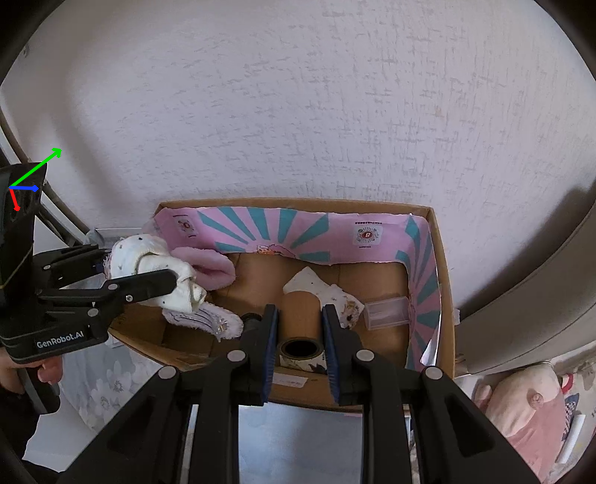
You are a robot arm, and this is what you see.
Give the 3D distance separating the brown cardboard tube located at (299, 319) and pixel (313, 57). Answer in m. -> 0.174 m
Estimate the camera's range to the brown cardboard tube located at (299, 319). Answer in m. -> 0.109 m
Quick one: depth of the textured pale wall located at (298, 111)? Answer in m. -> 0.159 m
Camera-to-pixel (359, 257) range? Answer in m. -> 0.253 m
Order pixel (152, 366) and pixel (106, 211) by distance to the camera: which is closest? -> pixel (152, 366)
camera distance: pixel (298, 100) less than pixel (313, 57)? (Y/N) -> N
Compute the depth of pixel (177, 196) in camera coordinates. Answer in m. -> 0.263 m
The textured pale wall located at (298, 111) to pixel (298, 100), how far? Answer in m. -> 0.009 m
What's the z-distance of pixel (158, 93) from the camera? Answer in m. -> 0.143 m
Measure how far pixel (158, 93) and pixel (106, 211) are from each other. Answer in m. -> 0.306 m
